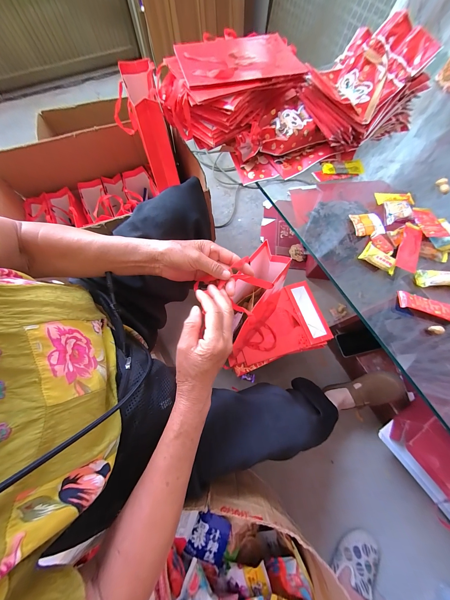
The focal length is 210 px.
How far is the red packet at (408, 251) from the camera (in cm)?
37.6
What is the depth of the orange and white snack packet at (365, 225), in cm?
40.5
